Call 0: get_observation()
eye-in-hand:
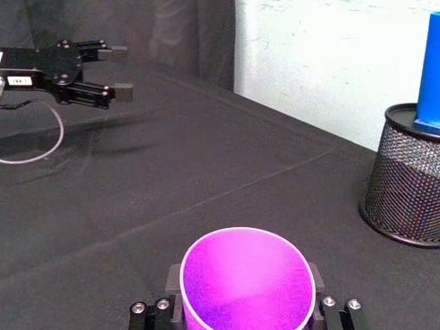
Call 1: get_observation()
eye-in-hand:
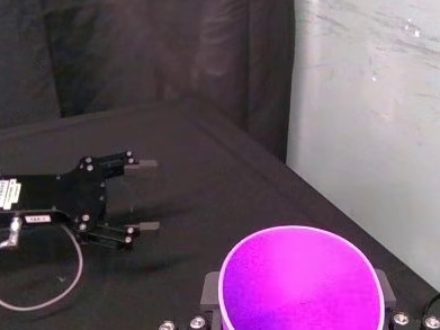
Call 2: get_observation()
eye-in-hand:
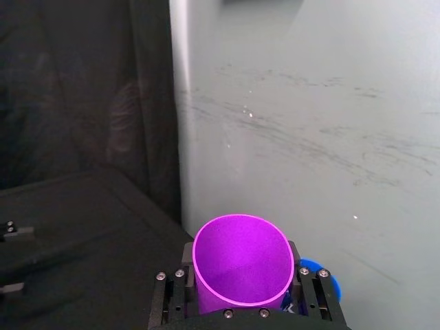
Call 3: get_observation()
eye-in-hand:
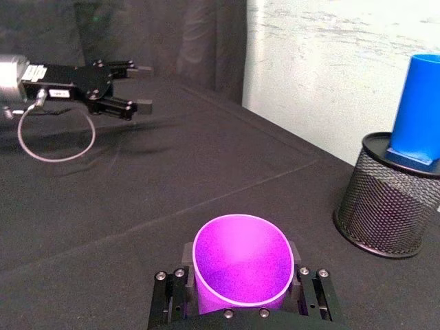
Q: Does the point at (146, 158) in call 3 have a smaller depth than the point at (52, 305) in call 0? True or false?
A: False.
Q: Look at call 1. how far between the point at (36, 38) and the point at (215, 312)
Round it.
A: 74 centimetres.
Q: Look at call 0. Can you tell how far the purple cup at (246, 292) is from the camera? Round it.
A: 17 centimetres.
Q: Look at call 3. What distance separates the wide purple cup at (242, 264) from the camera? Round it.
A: 17 centimetres.
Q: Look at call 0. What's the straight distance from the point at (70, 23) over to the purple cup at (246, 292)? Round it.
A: 79 centimetres.
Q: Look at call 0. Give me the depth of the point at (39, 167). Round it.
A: 40 centimetres.
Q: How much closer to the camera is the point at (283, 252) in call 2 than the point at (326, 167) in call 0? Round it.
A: 26 centimetres.
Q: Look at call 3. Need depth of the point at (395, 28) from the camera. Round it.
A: 56 centimetres.
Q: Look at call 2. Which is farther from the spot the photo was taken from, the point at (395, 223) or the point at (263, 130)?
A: The point at (263, 130).
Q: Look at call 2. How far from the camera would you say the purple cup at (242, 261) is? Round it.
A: 17 centimetres.
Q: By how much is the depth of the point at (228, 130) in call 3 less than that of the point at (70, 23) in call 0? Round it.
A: 26 centimetres.
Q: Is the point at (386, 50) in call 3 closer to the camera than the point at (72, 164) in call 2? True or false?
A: True.
